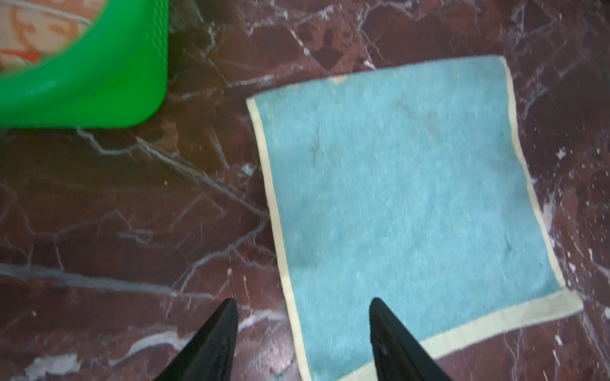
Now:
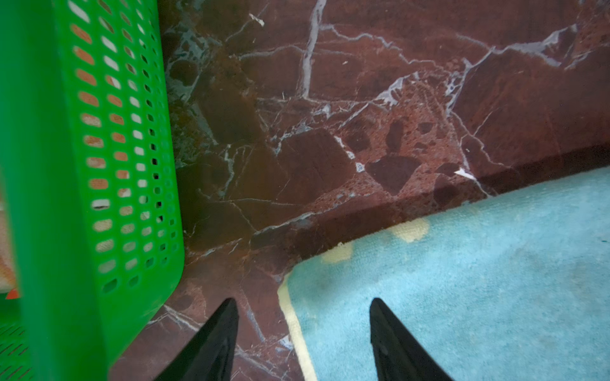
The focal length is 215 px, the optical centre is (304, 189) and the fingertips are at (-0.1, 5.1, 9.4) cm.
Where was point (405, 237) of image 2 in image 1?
[333, 79]
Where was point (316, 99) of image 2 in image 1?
[279, 6]
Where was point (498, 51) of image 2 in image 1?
[383, 3]
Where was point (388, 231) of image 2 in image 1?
[323, 78]
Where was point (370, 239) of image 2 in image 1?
[312, 81]
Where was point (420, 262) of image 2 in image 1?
[342, 96]
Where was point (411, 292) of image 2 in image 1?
[338, 124]
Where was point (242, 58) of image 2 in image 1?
out of view
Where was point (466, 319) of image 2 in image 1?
[372, 145]
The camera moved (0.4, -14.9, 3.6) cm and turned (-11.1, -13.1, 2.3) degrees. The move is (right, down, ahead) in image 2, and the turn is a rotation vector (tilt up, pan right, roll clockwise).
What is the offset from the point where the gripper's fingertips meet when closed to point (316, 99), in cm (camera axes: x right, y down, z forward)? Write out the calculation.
In image 1: (279, 6)
Lens distortion: small, but non-square pixels can throw off triangulation
Depth ≈ 13.9 cm
Right of the camera ≈ 0.8 cm
Down from the camera ≈ -5.4 cm
Offset = (right, down, depth) - fingertips = (0.8, -5.4, 13.9) - (-0.1, 5.1, 9.4) = (0.9, -10.5, 4.5) cm
Between the fingers? no
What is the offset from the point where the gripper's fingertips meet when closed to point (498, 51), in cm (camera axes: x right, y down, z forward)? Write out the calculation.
In image 1: (383, 3)
Lens distortion: small, but non-square pixels can throw off triangulation
Depth ≈ 12.8 cm
Right of the camera ≈ 11.7 cm
Down from the camera ≈ -7.7 cm
Offset = (right, down, depth) - fingertips = (11.7, -7.7, 12.8) - (-0.1, 5.1, 9.4) = (11.8, -12.8, 3.4) cm
Between the fingers? no
